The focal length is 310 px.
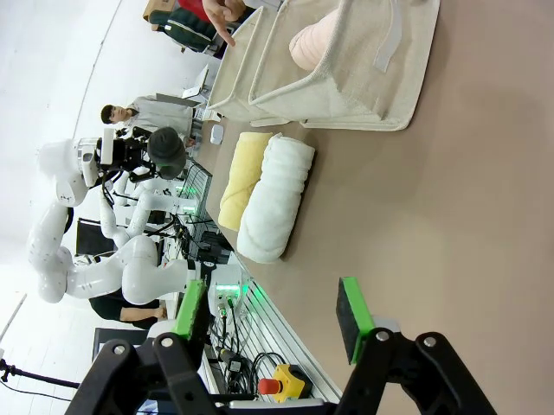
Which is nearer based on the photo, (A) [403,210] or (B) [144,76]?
(A) [403,210]

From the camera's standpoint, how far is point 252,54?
0.54 m

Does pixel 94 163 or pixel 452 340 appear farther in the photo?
pixel 94 163

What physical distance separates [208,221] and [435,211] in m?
1.85

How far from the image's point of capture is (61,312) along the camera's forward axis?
116.74 inches

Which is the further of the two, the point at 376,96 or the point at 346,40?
the point at 376,96

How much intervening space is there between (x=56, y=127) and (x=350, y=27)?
4.13 meters

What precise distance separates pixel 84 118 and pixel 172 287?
3433 millimetres

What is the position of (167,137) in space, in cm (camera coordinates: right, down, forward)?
(-24.2, -16.7, 64.8)

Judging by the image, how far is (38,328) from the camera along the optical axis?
2598mm

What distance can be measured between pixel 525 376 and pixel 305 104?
37.4 cm

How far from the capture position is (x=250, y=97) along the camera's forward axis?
1.719ft

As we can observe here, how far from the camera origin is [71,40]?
286.2cm

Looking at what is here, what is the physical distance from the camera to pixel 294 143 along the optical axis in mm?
481

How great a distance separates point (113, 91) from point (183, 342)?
13.543 feet

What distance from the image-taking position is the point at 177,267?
37.85 inches

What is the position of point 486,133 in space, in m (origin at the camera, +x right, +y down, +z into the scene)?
(0.193, -0.075, 0.240)

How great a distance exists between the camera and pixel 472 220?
24.4cm

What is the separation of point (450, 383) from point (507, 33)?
324mm

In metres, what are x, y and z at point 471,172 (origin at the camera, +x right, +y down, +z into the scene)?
(0.179, -0.039, 0.252)

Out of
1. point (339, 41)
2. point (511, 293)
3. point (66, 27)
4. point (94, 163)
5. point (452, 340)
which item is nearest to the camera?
point (511, 293)

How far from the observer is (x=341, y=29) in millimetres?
268

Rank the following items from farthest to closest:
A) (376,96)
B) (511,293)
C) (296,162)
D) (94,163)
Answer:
(94,163) > (296,162) > (376,96) > (511,293)
